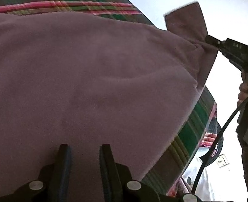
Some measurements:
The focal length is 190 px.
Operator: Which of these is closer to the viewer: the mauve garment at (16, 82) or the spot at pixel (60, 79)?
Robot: I'd say the mauve garment at (16, 82).
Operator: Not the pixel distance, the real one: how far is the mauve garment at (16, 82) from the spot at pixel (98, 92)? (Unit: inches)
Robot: About 2.9 inches apart.
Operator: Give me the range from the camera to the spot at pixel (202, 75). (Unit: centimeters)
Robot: Its depth is about 32.6 centimeters.
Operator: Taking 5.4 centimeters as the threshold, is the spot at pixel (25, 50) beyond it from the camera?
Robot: Yes.
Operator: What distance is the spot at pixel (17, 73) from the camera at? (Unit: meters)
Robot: Its depth is about 0.123 meters.
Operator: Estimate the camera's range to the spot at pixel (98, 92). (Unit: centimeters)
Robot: Roughly 16.6 centimeters from the viewpoint.
